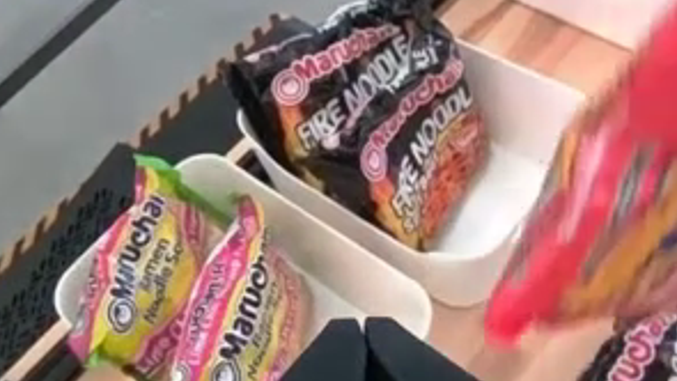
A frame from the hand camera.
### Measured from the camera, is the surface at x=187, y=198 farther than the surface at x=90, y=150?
No.

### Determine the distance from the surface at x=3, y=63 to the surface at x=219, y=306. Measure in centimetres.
181.3cm.

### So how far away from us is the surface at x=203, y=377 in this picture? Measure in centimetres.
35.8cm.

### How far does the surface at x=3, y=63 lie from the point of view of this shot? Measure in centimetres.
193.8cm.

